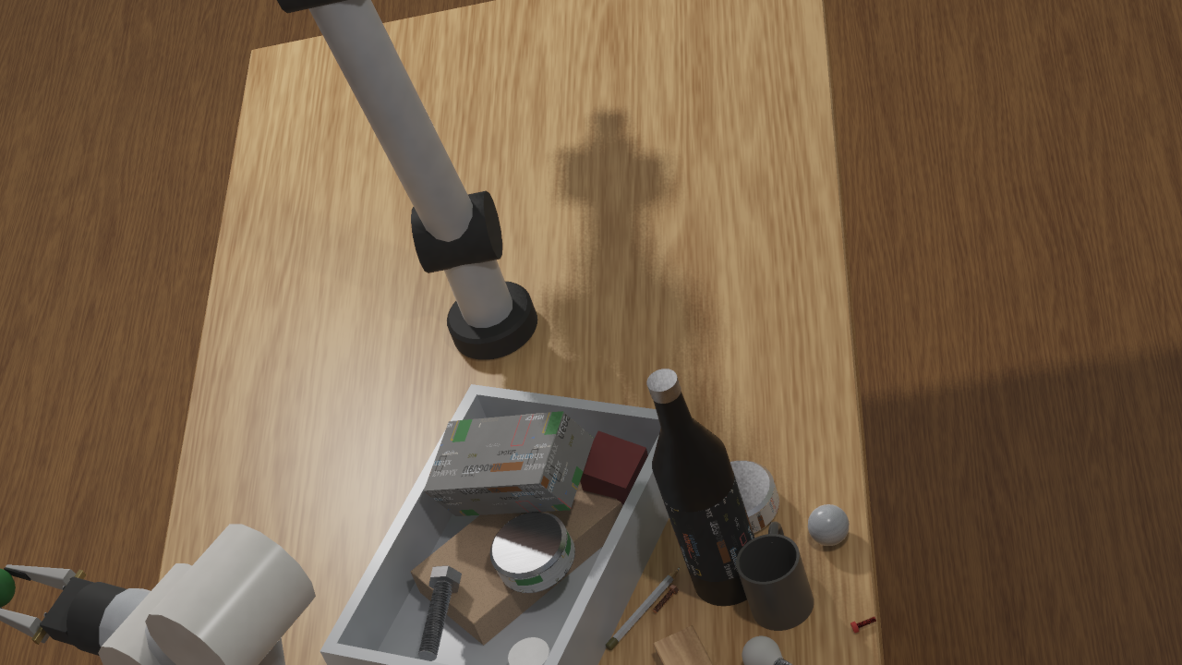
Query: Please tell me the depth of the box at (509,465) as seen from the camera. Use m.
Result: Relative to the camera, the box at (509,465) sits at a depth of 2.65 m.
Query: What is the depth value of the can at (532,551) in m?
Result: Seen from the camera, the can at (532,551) lies at a depth of 2.63 m.
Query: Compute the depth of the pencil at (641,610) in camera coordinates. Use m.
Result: From the viewpoint of this photo, the pencil at (641,610) is 2.63 m away.
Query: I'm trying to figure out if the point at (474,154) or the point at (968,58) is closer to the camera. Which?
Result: Depth-wise, of the point at (474,154) and the point at (968,58), the nearer is the point at (474,154).
